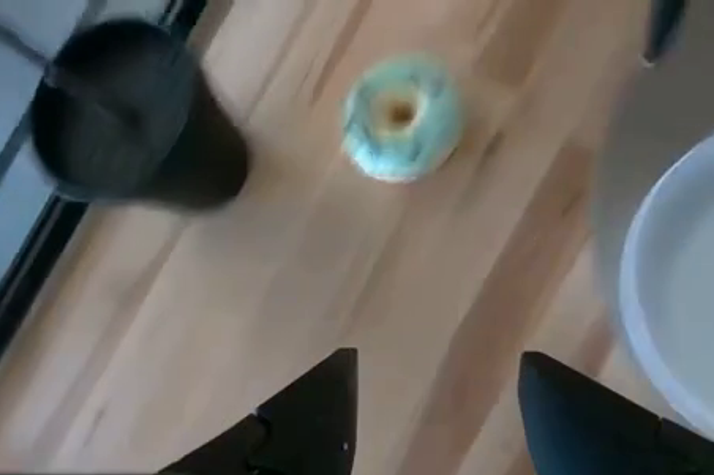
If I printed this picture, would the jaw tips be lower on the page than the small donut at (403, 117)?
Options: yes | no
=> yes
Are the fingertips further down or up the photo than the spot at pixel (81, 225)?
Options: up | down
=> down
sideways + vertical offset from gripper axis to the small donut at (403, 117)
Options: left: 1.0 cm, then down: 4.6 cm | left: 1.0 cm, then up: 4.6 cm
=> left: 1.0 cm, then up: 4.6 cm
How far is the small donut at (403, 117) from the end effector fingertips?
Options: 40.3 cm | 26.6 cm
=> 26.6 cm
